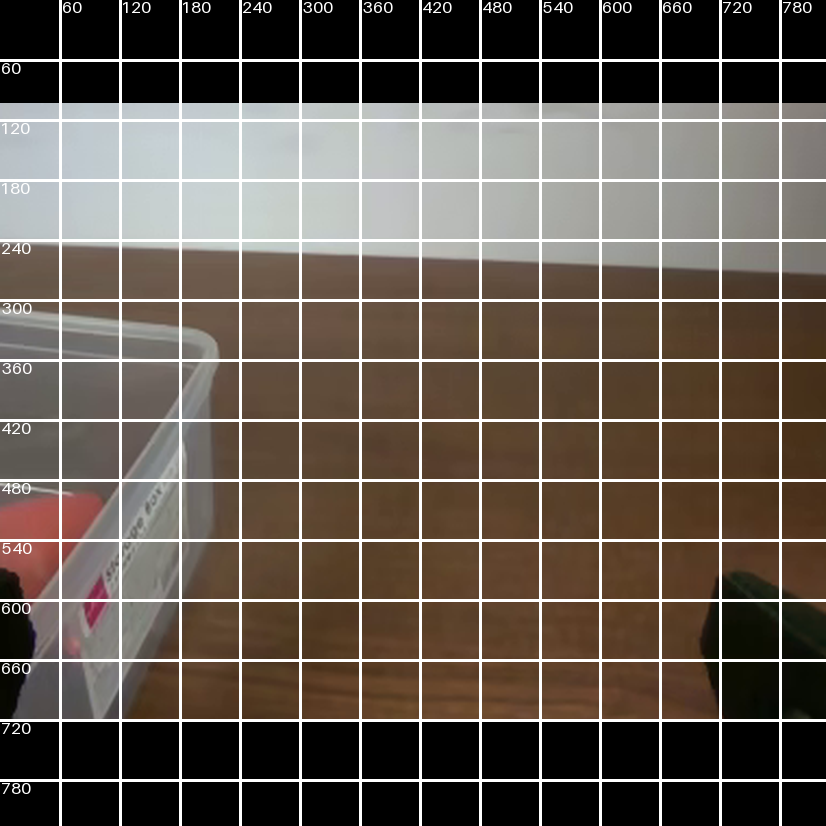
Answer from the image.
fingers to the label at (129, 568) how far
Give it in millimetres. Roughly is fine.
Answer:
154
